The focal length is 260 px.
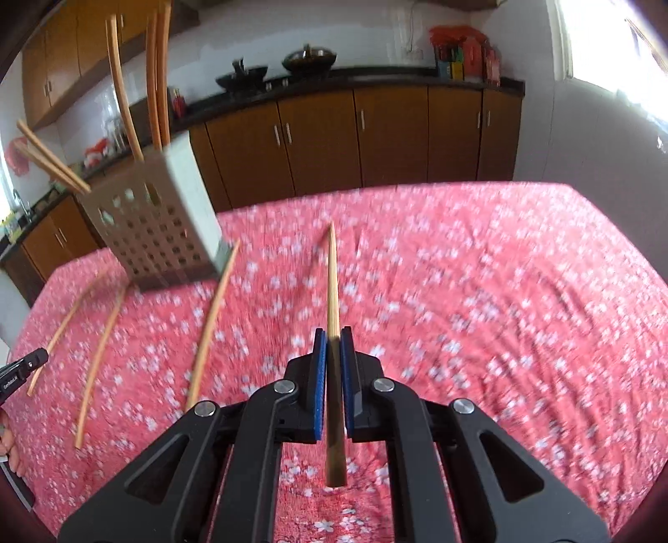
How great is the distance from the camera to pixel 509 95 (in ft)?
3.430

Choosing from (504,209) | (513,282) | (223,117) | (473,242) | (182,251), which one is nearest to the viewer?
(513,282)

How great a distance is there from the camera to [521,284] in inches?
7.77

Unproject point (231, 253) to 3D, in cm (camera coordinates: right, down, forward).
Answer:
(-11.4, -2.1, 27.3)

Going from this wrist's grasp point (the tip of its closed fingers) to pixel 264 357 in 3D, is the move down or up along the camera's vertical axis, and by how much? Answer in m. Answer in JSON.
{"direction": "down", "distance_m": 0.027}

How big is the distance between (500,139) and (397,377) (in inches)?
70.19

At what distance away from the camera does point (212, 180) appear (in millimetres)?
1232

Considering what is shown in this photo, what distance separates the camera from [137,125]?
4.044 ft

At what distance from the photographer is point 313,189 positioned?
4.554 feet

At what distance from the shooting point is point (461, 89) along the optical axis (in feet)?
3.423

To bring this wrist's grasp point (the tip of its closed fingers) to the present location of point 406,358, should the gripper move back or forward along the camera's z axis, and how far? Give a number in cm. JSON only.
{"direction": "forward", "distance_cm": 3.7}

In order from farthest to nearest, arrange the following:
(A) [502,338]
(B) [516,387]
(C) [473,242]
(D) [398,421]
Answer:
(C) [473,242], (A) [502,338], (B) [516,387], (D) [398,421]

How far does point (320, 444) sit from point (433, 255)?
19.5 cm

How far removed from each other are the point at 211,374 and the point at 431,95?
1.498 meters

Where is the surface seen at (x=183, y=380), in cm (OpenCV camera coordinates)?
(-11.9, 8.6, 16.6)

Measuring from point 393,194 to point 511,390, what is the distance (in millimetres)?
284

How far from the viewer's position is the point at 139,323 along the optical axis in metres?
0.214

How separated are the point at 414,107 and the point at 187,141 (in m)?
1.327

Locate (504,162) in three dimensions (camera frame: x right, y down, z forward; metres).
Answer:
(1.178, -0.755, 1.377)

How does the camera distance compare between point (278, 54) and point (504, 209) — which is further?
point (278, 54)

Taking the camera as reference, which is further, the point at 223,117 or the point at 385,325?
the point at 223,117

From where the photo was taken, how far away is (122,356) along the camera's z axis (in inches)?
7.18

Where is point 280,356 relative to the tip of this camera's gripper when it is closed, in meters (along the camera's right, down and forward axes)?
(-0.040, 0.025, 0.049)

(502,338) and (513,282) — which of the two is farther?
(513,282)

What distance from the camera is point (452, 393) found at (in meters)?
0.140

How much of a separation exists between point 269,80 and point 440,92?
96.6cm

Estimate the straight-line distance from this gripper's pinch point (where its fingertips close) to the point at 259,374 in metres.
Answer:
0.077
